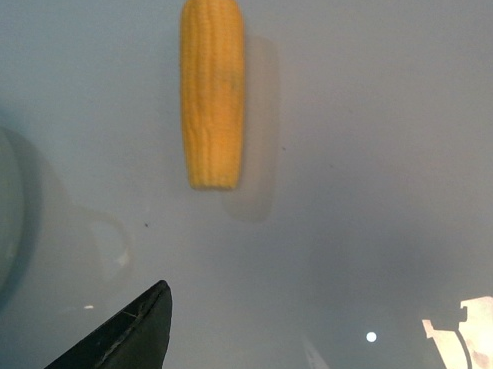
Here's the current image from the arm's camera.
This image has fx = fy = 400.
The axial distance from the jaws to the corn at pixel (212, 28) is 25.1cm.
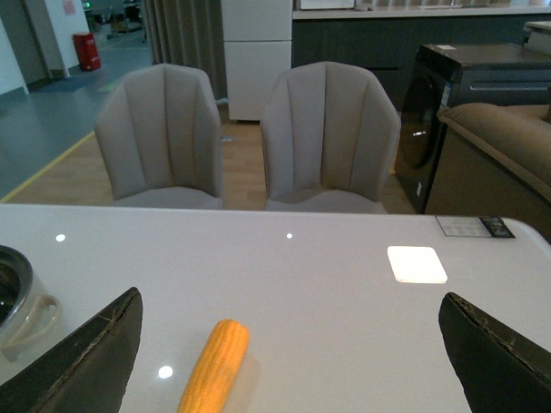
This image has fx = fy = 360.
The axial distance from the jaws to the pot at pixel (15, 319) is 19.3cm.
